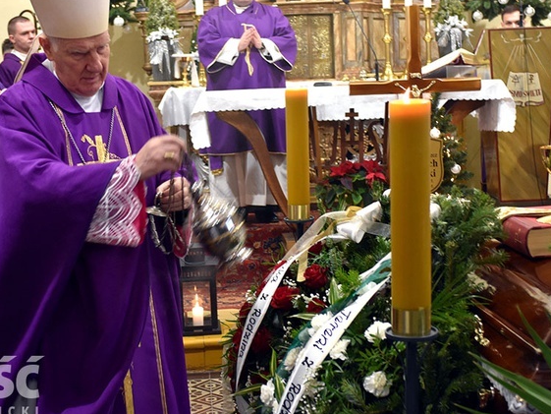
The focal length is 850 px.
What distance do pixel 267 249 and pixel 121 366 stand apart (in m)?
4.01

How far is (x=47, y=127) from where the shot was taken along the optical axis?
2.34 metres

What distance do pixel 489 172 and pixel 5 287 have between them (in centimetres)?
691

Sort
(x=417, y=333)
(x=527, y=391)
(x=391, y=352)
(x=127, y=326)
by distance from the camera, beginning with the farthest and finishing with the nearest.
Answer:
(x=127, y=326) > (x=391, y=352) > (x=417, y=333) > (x=527, y=391)

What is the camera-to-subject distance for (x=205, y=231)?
2.29 meters

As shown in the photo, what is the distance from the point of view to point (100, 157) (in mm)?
2430

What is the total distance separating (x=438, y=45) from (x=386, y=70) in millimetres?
2557

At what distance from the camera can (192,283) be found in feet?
13.4

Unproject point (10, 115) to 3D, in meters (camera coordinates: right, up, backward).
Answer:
(-0.72, 0.25, -2.30)

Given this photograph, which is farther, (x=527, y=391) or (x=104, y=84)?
(x=104, y=84)

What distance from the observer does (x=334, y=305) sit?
1966 millimetres

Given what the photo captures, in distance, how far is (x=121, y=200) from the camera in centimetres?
218

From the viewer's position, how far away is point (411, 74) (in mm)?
2610

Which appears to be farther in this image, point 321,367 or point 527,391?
point 321,367

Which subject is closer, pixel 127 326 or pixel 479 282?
pixel 479 282

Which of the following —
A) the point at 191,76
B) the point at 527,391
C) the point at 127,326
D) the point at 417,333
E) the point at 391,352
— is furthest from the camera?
the point at 191,76

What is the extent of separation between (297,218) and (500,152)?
6.50m

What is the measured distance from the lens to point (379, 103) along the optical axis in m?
6.33

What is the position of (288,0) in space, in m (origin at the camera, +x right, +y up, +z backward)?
(0.14, 2.31, -9.54)

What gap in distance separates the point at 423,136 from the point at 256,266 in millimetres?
4511

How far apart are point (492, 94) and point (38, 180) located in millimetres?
4906

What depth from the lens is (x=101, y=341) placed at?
2276 millimetres

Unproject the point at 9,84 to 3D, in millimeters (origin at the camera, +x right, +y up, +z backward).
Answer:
(-2164, 998, -6895)
